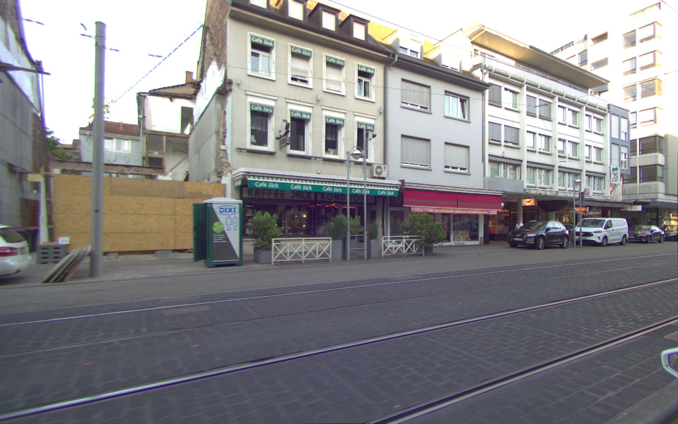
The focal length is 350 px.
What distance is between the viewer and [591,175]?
34193 mm

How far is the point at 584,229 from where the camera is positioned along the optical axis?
79.6 ft

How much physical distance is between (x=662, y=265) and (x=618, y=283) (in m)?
4.67

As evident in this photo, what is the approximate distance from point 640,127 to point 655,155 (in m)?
3.62

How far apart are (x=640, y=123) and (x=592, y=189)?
18.2 meters

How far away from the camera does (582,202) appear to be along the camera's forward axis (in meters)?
30.6

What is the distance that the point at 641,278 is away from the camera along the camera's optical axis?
8414 mm

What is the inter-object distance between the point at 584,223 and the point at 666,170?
2807 cm

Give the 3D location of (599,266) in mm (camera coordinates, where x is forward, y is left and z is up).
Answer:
(10462, -7753, -1512)

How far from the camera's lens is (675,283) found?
7794 mm

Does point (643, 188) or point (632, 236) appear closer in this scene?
point (632, 236)

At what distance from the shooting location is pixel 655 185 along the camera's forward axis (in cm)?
4037

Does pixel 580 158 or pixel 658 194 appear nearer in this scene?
pixel 580 158

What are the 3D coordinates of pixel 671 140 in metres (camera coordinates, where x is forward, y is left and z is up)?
(42.21, -40.00, 8.60)

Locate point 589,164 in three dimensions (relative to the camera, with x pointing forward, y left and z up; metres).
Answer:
(32.90, -23.41, 4.60)

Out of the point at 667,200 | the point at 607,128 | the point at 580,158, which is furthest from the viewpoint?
the point at 667,200

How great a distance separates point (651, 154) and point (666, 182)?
4080mm

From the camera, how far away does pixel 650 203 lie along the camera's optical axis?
40342 mm

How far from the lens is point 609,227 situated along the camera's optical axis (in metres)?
25.0

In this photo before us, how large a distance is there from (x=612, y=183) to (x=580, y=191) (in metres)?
12.1

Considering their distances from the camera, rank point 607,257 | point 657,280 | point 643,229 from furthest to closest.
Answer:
point 643,229 → point 607,257 → point 657,280

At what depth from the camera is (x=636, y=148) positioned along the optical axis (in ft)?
138
